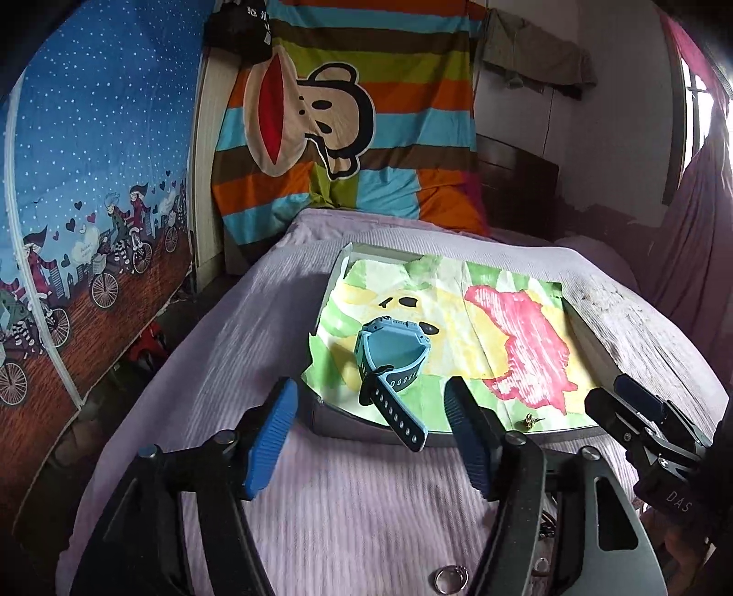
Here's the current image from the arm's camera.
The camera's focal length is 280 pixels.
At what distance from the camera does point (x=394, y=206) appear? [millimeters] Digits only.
1121
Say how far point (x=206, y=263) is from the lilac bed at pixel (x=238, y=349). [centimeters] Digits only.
117.4
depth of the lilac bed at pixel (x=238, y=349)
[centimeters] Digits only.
22.4
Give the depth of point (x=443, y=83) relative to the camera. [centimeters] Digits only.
108.2
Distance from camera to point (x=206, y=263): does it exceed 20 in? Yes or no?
Yes
